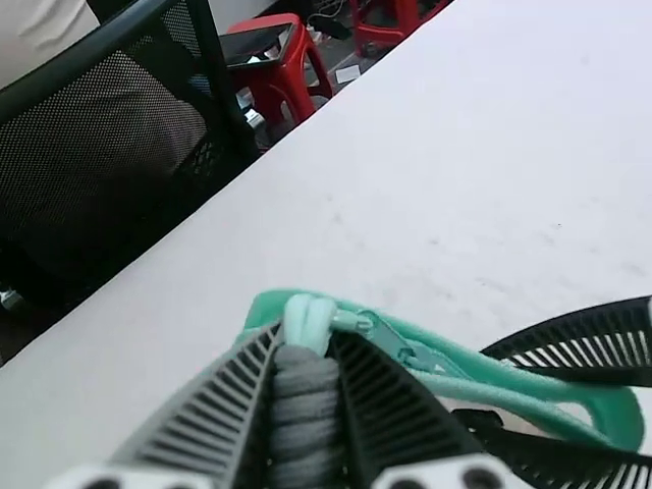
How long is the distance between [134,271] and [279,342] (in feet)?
1.456

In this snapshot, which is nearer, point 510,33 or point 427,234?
point 427,234

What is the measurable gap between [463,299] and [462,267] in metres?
0.031

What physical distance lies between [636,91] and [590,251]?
0.688 ft

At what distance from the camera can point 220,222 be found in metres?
0.520

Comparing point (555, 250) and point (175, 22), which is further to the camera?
point (175, 22)

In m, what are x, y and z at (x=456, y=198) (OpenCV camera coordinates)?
(0.125, -0.046, 0.447)

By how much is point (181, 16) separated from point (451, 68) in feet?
1.129

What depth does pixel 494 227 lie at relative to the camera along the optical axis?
416 mm

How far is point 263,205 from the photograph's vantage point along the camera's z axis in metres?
0.518

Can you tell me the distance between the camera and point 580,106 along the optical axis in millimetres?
475

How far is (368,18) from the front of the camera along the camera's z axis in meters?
1.881

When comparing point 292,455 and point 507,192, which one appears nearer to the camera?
point 292,455

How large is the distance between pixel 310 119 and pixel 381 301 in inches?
11.41

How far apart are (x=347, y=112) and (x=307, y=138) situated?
62 millimetres

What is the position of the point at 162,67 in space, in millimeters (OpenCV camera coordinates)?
(-215, -231, 602)

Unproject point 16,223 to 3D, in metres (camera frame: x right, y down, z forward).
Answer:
(-0.381, -0.026, 0.566)

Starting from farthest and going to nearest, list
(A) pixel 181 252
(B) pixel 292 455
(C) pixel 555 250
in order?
(A) pixel 181 252, (C) pixel 555 250, (B) pixel 292 455

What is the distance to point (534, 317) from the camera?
35.7 centimetres

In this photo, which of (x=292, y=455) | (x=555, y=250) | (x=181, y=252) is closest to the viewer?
(x=292, y=455)

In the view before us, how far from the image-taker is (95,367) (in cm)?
44.5

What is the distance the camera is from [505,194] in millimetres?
434

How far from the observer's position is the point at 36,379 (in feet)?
1.495
